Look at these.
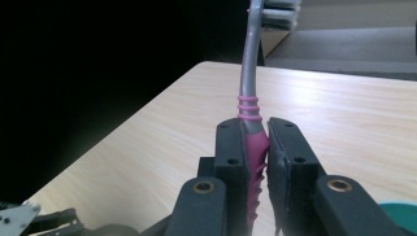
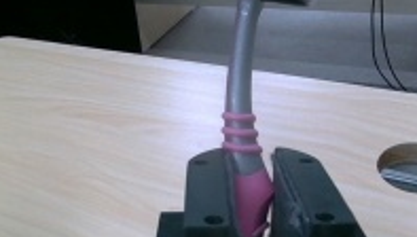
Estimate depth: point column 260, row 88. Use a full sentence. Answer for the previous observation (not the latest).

The image puts point column 260, row 88 at a depth of 52.8 centimeters.

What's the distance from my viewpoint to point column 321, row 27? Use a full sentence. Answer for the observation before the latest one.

The camera depth at point column 321, row 27 is 160.9 centimeters.

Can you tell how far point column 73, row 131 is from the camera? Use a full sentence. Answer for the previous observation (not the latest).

Along the camera's viewing axis, point column 73, row 131 is 107.8 centimeters out.

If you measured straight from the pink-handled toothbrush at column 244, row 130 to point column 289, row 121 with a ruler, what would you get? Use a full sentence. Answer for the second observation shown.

The pink-handled toothbrush at column 244, row 130 and point column 289, row 121 sit about 28.1 centimeters from each other.

